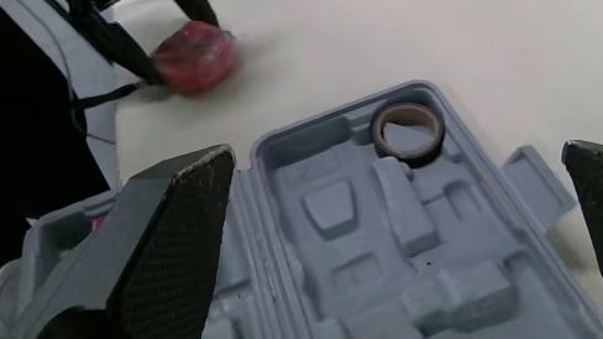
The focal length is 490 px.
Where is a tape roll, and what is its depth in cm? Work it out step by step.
Position in the image: (407, 114)
Edge pixels: (372, 135), (442, 135)
Size in the image = 442 - 372 = 70 px
Real size ≈ 4.1 cm
Distance = focal length · real size / size in the image = 490 · 4.1 / 70 = 28.7 cm
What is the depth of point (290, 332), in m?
0.22
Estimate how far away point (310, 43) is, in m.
0.37
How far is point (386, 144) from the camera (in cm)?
28.3
